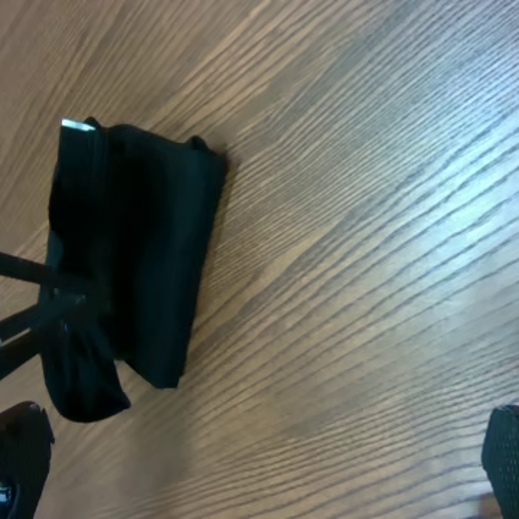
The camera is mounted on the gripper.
How much reach is still needed along the approach axis to get level with the black fabric at x=137, y=182?
A) 420mm
B) 300mm
-> B
